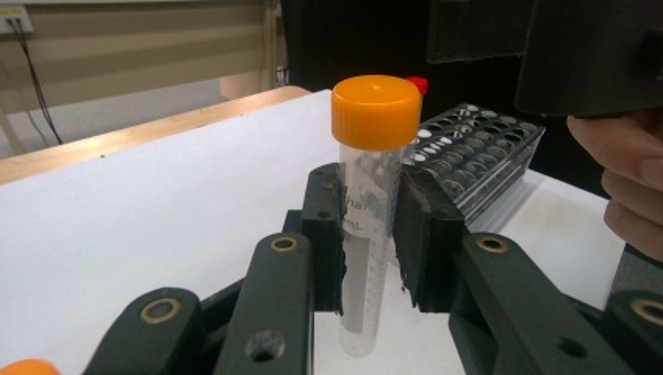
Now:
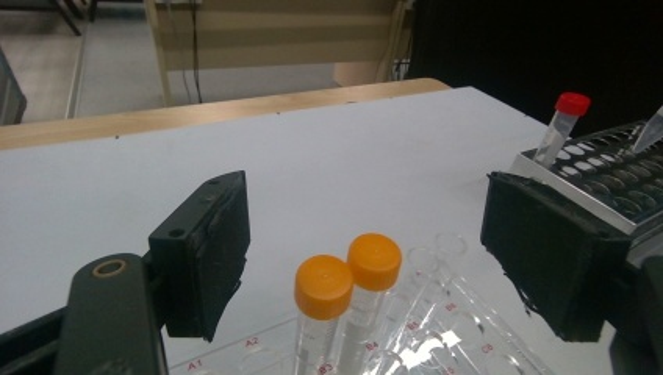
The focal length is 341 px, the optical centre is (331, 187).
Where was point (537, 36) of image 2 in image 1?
[393, 31]
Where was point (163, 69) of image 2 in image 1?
[1, 114]
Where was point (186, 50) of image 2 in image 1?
[25, 88]
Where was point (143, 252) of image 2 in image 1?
out of view
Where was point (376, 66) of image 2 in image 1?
[258, 76]
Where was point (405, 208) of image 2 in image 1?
[245, 240]
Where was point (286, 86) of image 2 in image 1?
[170, 109]
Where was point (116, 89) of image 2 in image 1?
out of view
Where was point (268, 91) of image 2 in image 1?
[149, 118]
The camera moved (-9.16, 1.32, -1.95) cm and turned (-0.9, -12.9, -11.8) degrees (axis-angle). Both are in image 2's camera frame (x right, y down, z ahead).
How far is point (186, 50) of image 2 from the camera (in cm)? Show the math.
Match in image 1: (25, 88)
Lens distortion: small
Corrected for the turn = (25, 88) rotated by (0.9, 12.9, 11.8) degrees = (162, 52)
Disparity in x = 162 - 186 = -24 px
Pixels from centre = 162 - 331 = -169 px
Depth = (focal length * move right - pixels from centre * move ahead) / disparity = (341 * (-9.16) - (-169) * (-1.95)) / (-24) = (-3123.56 - 329.55) / (-24) = -3453.11 / (-24) = 143.9 cm
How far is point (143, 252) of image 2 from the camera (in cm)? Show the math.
Match in image 1: out of view, so can't triangulate
Depth ≈ 26.7 cm
